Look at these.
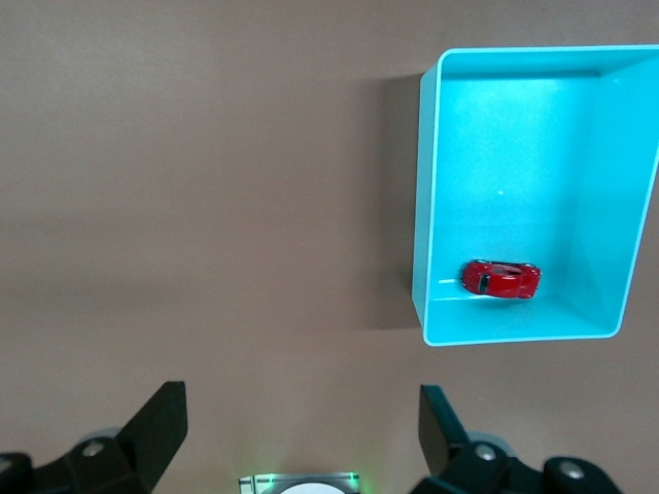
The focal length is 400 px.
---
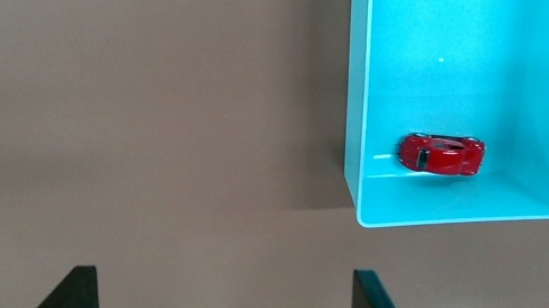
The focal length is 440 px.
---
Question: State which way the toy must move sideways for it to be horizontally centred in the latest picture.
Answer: Left

